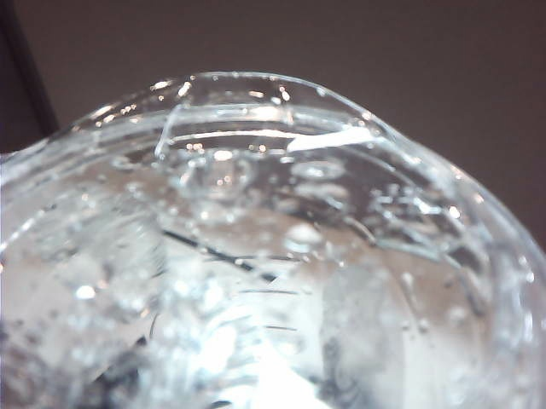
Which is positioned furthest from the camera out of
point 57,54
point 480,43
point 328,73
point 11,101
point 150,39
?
point 11,101

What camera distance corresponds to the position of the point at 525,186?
14.04 inches

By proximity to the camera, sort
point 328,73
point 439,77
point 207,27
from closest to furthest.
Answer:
point 439,77, point 328,73, point 207,27

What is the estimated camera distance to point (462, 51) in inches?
12.98

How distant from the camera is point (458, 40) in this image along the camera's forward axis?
0.33 metres

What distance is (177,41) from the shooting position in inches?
21.35

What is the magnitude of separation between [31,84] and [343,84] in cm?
82.5

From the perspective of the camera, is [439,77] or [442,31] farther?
[439,77]

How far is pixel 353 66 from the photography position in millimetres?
399

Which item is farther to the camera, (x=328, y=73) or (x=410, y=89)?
(x=328, y=73)

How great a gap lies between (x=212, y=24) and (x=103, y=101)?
37.4 centimetres

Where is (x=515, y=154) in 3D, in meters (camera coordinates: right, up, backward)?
(0.212, 0.043, -0.348)

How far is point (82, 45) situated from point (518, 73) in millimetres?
689

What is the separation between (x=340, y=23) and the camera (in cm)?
38.2

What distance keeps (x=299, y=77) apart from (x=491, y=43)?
0.20 metres

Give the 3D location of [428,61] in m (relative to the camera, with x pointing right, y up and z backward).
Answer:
(0.136, 0.128, -0.352)

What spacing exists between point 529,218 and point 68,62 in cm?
81.1

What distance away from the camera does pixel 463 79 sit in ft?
1.12

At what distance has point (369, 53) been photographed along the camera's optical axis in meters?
0.38

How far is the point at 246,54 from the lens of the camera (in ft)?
1.57

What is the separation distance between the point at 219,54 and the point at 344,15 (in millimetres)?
191

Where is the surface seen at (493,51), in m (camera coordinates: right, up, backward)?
(0.175, 0.123, -0.315)

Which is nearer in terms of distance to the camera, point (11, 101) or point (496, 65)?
point (496, 65)
